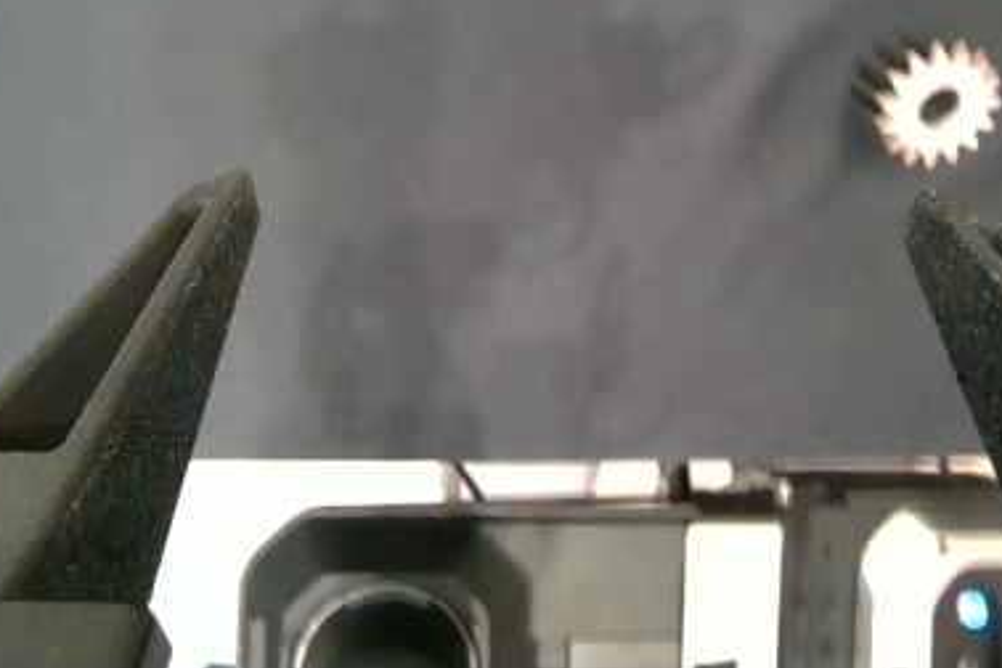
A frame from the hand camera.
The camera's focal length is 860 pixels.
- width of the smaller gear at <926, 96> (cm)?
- 4.3 centimeters
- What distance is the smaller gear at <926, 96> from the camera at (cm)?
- 29.7 centimeters
